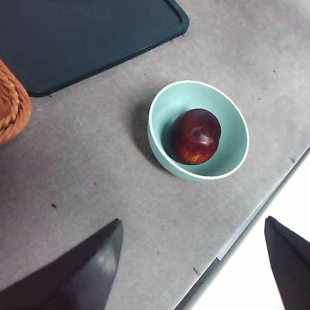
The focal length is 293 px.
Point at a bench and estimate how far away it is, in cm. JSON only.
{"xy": [99, 168], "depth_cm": 31.5}
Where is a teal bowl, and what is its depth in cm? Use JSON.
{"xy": [232, 165], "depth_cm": 33.4}
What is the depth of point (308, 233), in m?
0.40
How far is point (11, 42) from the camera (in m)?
0.32
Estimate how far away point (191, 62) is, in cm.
42.7
